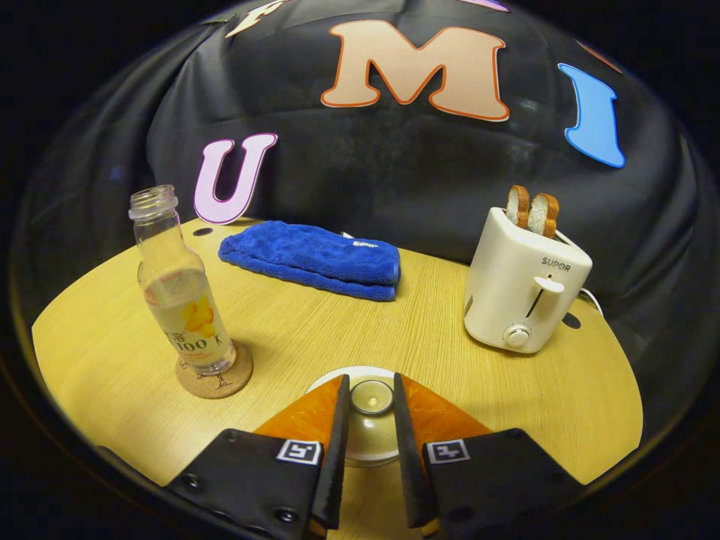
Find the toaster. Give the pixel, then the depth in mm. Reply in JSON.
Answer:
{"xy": [527, 289], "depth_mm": 215}

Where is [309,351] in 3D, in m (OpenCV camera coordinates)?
(-0.060, 0.107, 0.261)

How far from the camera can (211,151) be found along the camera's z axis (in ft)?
1.802

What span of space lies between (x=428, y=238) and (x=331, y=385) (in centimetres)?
45.0

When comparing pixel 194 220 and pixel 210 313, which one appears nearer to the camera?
pixel 210 313

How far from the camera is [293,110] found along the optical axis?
0.432m

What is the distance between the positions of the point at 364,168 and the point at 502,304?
41.9 centimetres

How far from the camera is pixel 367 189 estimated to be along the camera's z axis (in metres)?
0.512

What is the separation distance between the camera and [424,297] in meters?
0.379

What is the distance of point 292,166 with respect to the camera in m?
0.534

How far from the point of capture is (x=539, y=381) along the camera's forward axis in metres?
0.210

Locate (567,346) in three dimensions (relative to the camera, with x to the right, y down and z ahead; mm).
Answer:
(334, 138, 261)

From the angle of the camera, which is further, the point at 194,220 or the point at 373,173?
the point at 194,220

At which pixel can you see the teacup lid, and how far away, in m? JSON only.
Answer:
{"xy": [371, 397], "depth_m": 0.131}

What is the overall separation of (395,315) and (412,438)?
264mm

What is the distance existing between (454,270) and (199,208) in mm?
733

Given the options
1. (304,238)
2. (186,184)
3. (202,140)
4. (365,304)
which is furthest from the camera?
(186,184)

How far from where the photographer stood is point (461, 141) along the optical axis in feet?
1.239

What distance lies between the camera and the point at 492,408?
7.33 inches

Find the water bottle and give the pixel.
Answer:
(181,295)
